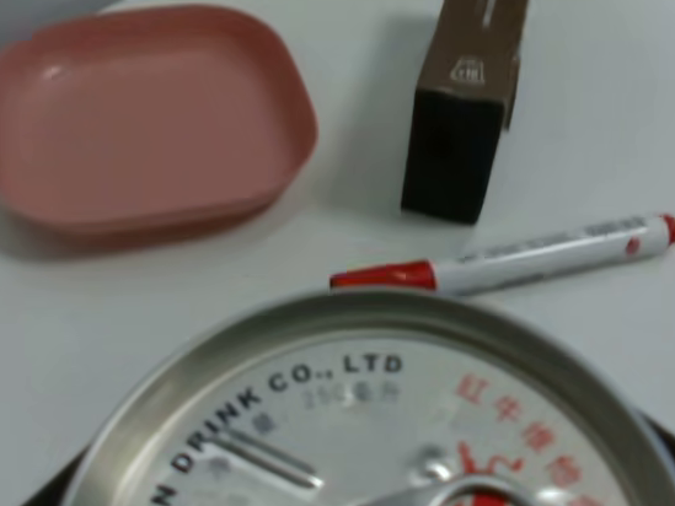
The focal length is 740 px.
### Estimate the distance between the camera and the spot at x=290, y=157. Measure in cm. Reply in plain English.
The photo places the spot at x=290, y=157 at a depth of 40.3 cm.

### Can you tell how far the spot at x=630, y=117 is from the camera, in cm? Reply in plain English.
The scene depth at the spot at x=630, y=117 is 43.6 cm.

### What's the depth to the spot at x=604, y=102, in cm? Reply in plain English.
The spot at x=604, y=102 lies at roughly 44.5 cm from the camera.

